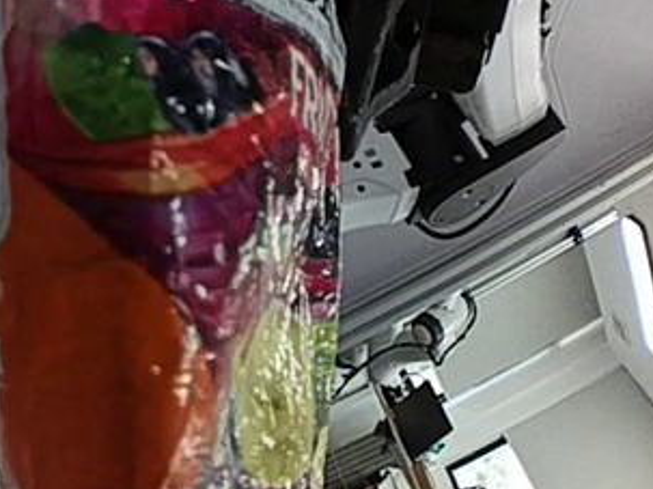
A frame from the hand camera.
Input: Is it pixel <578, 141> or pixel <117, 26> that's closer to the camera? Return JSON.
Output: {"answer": "pixel <117, 26>"}
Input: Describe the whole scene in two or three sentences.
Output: A glossy package printed in pink, purple, orange and green is very close to the camera on the left. On the right, the room appears tilted, with white and black equipment, pale walls and a bright light near the edge. A dark square object and some cables can be seen further back.
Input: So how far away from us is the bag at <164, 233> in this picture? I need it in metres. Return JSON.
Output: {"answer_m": 0.06}
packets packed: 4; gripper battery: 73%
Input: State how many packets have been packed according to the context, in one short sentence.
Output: 4 packets have been packed.
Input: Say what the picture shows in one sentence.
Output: A shiny, colourful plastic package with fruit pictures fills the left side, with white and black robotic equipment in a room behind it.
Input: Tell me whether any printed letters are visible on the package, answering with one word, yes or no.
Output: Yes
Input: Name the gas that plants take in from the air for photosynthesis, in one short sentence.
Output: Plants take in carbon dioxide for photosynthesis.
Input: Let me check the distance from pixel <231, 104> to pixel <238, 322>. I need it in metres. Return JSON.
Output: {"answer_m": 0.02}
